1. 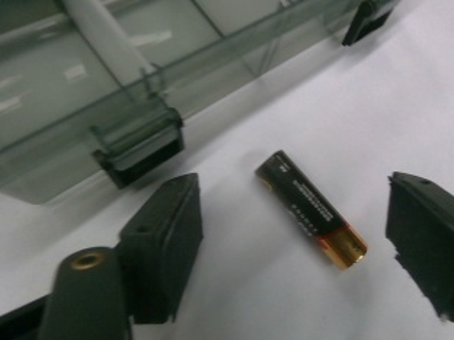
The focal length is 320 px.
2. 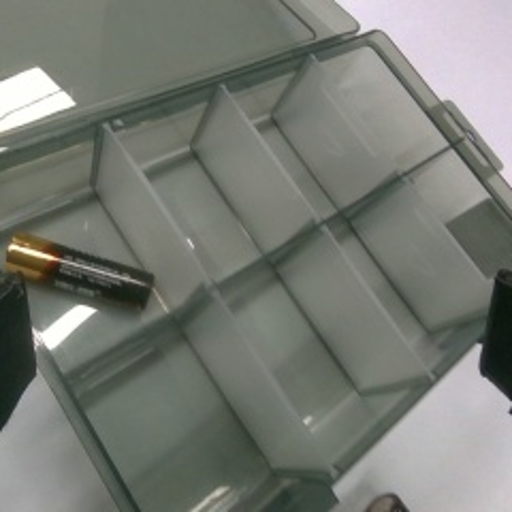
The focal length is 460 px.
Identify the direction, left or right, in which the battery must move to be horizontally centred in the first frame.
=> left
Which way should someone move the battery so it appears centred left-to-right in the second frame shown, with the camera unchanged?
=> right
